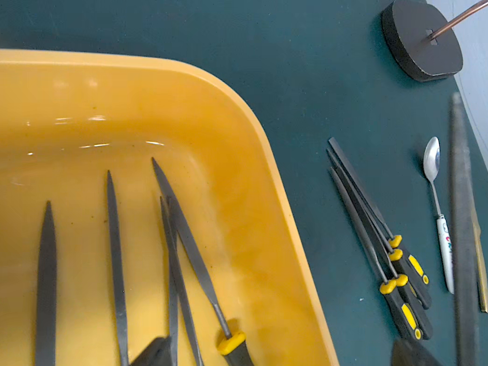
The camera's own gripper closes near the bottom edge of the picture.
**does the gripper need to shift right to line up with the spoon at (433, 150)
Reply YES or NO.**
YES.

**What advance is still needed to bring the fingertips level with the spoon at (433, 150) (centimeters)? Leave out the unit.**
30.8

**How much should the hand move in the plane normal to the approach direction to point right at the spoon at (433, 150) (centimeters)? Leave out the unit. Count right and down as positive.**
[18.4, 6.0]

